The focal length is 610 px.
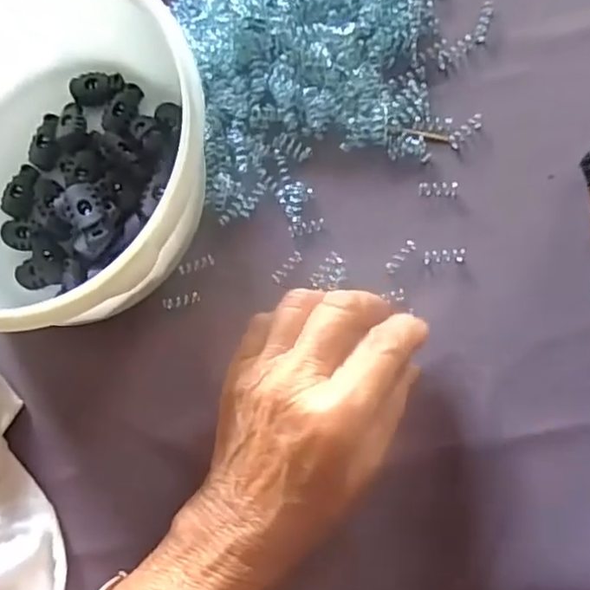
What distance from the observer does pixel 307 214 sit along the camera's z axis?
31.8 cm

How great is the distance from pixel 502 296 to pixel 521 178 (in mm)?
59

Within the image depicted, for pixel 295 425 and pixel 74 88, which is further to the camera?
pixel 74 88

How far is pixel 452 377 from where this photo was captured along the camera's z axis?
11.88 inches

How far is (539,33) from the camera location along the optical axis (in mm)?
334

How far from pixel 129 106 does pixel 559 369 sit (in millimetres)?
252

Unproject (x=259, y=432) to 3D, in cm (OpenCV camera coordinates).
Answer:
(-1.5, 5.7, 24.4)

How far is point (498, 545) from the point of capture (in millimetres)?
283

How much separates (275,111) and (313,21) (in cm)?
4.5

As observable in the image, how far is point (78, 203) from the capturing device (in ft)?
0.926

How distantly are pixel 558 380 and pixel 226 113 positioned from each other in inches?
8.20

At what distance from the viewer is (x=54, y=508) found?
29.4cm

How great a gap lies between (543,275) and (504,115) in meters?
0.082

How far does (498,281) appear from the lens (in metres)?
0.307

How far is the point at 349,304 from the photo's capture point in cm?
25.8

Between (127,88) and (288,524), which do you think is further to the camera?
(127,88)

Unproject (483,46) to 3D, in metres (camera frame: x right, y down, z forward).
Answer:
(0.091, -0.120, 0.332)

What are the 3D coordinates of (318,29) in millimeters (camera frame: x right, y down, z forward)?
(9, -127, 320)

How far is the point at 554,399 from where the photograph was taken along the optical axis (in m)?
0.297

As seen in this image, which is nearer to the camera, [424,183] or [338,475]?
[338,475]

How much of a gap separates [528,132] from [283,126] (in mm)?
119
